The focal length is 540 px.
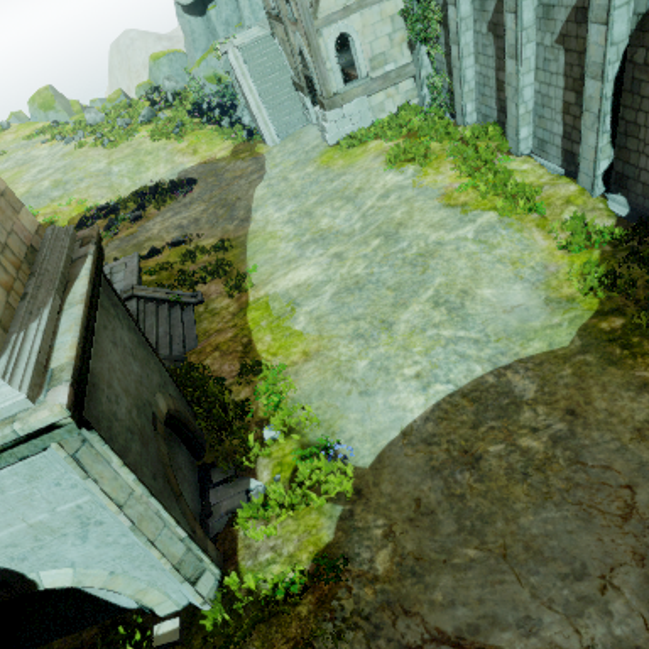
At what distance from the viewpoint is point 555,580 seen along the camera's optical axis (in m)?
7.83

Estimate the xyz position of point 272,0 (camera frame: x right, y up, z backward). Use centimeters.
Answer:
(-246, 1471, -2640)

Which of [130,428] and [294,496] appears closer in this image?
[130,428]

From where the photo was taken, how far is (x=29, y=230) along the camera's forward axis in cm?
880

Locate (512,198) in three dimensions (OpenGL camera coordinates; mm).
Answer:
(5151, 3382, -15620)

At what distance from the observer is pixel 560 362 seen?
11165 mm

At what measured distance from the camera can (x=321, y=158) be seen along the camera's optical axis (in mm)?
24114

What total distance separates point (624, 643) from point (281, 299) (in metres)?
11.1

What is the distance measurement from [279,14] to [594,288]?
66.2 ft

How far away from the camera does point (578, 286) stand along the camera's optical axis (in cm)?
1245

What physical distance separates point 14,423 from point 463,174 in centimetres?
1520

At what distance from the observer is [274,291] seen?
16181 millimetres

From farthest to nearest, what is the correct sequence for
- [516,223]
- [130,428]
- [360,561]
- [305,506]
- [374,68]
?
[374,68], [516,223], [305,506], [360,561], [130,428]

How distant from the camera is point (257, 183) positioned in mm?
24286

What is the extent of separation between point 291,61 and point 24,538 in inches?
1032

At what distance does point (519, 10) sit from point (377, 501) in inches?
545

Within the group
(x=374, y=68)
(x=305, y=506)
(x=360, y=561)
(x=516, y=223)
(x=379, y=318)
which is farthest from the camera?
(x=374, y=68)

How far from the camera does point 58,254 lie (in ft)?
28.6

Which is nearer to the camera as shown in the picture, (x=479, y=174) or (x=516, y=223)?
(x=516, y=223)

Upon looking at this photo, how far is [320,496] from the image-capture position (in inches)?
390

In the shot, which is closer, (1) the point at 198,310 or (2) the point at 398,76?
(1) the point at 198,310

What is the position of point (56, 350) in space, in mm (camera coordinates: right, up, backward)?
(-3429, -353, -6737)

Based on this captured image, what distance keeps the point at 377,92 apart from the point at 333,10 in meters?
3.48
